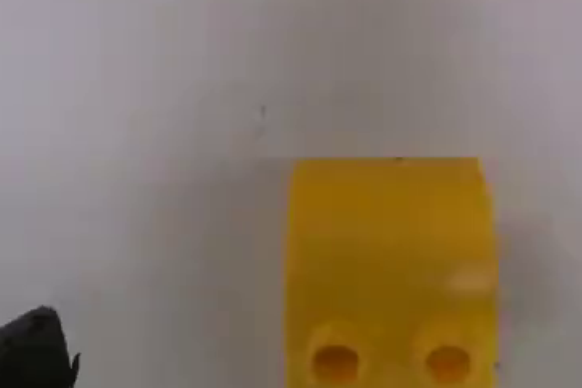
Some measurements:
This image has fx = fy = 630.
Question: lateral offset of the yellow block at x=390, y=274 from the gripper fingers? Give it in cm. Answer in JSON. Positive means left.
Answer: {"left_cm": -0.2}

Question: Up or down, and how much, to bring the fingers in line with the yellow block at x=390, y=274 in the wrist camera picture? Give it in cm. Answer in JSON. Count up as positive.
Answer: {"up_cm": 1.7}

